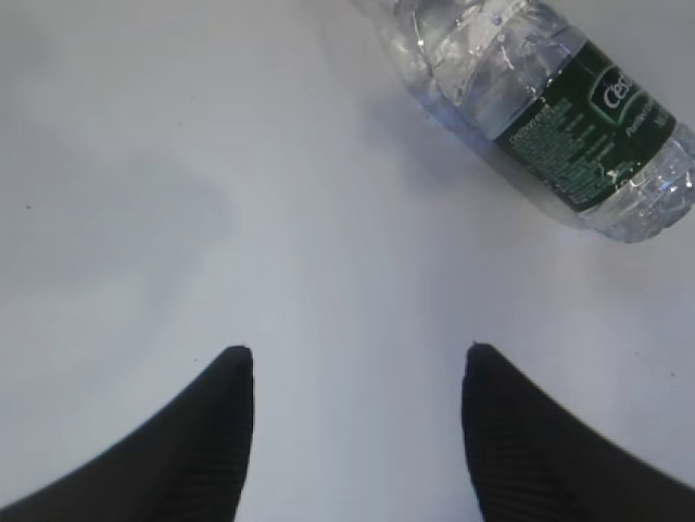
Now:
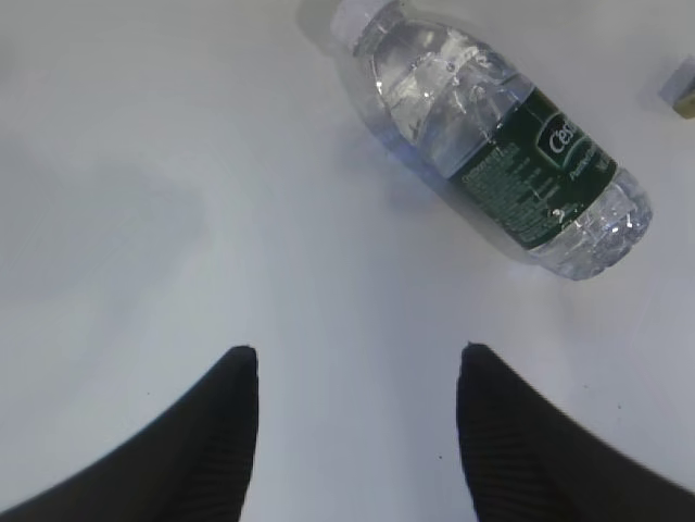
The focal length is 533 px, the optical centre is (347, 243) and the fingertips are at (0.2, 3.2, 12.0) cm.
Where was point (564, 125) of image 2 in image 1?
[619, 79]
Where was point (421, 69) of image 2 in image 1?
[466, 24]
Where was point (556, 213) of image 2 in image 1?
[609, 174]
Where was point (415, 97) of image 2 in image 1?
[459, 54]
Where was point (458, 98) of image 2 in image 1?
[506, 53]
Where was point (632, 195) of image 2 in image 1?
[692, 151]
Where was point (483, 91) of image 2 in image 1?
[532, 45]
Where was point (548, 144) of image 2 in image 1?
[603, 99]
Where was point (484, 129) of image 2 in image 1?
[533, 86]
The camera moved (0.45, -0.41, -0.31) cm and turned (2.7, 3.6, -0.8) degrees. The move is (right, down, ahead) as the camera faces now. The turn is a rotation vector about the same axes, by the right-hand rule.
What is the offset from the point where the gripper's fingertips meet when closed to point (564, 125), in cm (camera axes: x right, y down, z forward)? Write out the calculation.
Same point in image 1: (619, 79)
Lens distortion: small
Without the rotation = (619, 79) rotated by (-2.7, -3.6, 0.8) degrees = (577, 114)
Parallax in x = 577 − 564 = 13 px
Pixels from centre = 577 − 347 = 230 px
Depth = (focal length × move right − pixels from centre × move ahead) ÷ parallax = (533 × 0.45 − 230 × (-0.31)) ÷ 13 = (239.85 − (-71.3)) ÷ 13 = 311.15 ÷ 13 = 23.9 cm
Right of the camera ≈ 9.6 cm
Down from the camera ≈ -5.2 cm
Offset = (right, down, depth) − fingertips = (9.6, -5.2, 23.9) − (0.2, 3.2, 12.0) = (9.4, -8.4, 11.9) cm
Would the fingertips close on that exact spot? no
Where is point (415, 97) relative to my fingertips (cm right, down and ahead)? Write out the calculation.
Same point in image 1: (459, 54)
Lens distortion: small, but the point shifts too little to triangulate reliably
Estimated depth ≈ 25.4 cm
Right of the camera = (x − centre x) × depth ÷ focal length = (415 − 347) × 25.4 ÷ 533 = 3.2 cm
Down from the camera = (y − centre y) × depth ÷ focal length = (97 − 243) × 25.4 ÷ 533 = -7.0 cm
Offset = (right, down, depth) − fingertips = (3.2, -7.0, 25.4) − (0.2, 3.2, 12.0) = (3.0, -10.2, 13.4) cm
Would the fingertips close on that exact spot? no
